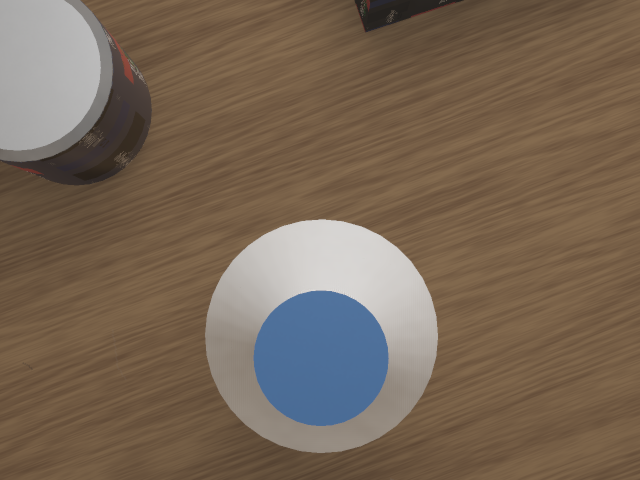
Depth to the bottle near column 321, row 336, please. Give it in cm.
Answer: 24.4
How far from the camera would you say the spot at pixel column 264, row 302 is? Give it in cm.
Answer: 31.8
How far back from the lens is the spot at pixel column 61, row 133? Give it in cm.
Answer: 43.9
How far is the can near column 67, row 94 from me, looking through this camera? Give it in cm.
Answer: 43.9
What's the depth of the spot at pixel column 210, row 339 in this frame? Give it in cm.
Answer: 35.4
